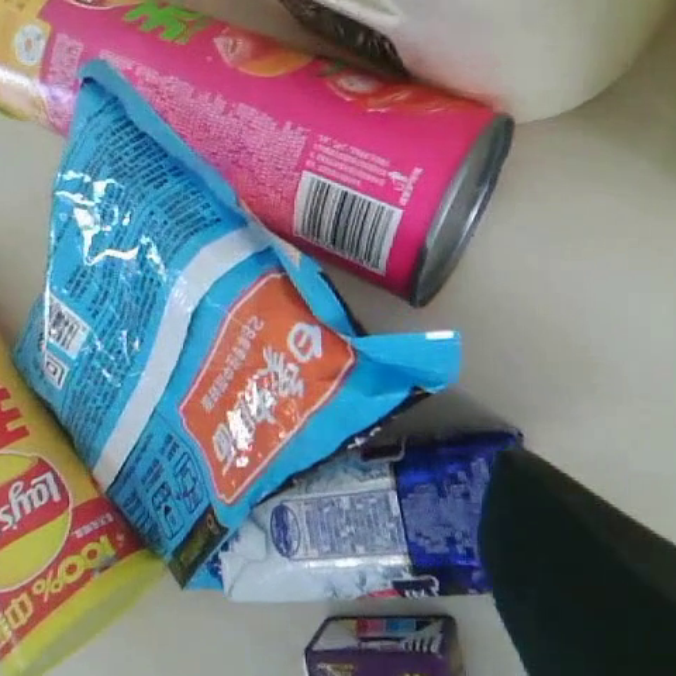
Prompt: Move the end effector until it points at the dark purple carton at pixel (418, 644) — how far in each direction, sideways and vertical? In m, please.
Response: 0.060 right, 0.115 down

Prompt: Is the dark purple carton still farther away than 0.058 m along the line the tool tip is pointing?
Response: Yes

